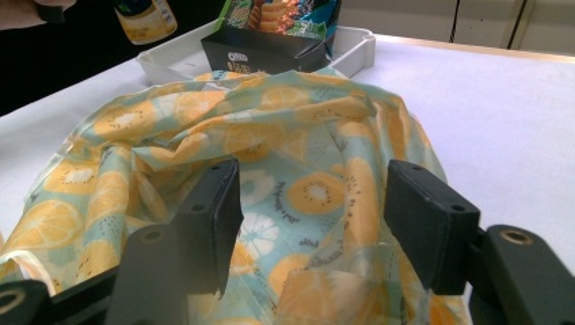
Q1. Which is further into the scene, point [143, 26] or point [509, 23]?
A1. Farther: point [509, 23]

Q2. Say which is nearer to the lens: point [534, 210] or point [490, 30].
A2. Point [534, 210].

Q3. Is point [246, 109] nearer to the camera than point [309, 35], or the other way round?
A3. Point [246, 109], by the look of it.

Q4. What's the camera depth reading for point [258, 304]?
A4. That's 174 mm.

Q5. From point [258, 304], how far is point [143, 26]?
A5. It's about 332 mm.

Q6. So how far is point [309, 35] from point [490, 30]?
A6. That's roughly 1264 mm.

